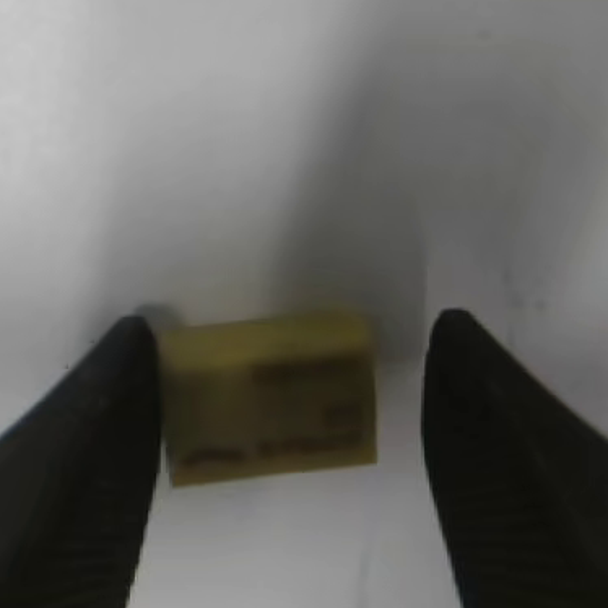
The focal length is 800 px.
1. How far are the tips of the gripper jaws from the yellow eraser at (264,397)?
0.4 in.
